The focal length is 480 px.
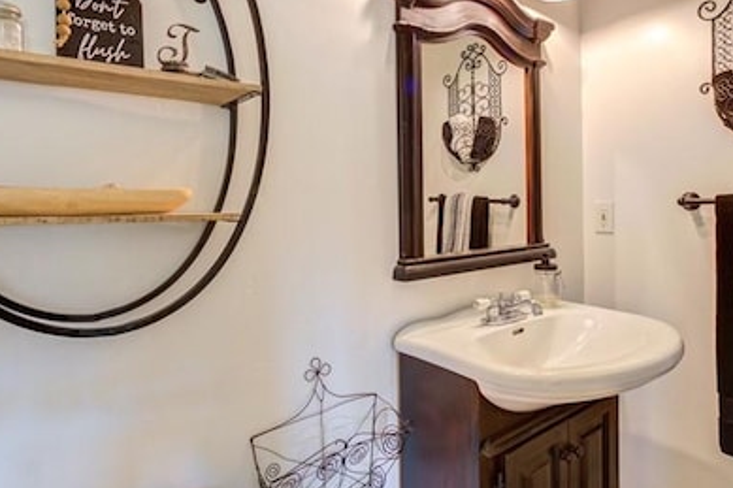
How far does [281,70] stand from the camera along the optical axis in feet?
3.67

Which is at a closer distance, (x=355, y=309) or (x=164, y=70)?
(x=164, y=70)

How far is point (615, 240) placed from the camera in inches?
70.1

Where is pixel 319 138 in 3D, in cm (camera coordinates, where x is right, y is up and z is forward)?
(-11, 27, 119)

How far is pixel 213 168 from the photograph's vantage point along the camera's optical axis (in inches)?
41.2

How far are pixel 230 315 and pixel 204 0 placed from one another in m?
0.68

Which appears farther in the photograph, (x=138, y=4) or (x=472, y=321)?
(x=472, y=321)

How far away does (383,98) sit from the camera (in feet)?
4.22

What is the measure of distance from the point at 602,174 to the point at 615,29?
55cm

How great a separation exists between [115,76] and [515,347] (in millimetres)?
1144

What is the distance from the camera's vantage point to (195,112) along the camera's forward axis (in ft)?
3.32

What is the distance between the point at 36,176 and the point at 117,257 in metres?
0.20

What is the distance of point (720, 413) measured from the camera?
1.46 meters

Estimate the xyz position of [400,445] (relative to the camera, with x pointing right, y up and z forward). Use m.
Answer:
(0.10, -0.55, 1.36)

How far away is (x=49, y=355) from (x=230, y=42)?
2.32 ft

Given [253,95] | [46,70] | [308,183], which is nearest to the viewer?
[46,70]

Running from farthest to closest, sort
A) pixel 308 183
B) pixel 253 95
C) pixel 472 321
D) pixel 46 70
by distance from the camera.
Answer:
pixel 472 321, pixel 308 183, pixel 253 95, pixel 46 70

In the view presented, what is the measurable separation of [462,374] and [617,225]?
1057mm

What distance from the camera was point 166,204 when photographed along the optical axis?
34.3 inches

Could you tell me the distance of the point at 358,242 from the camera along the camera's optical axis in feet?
4.16

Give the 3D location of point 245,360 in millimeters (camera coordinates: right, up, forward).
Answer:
(-266, -257, 1116)

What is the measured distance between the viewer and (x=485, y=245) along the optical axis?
154 centimetres

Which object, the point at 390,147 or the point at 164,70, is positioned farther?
the point at 390,147
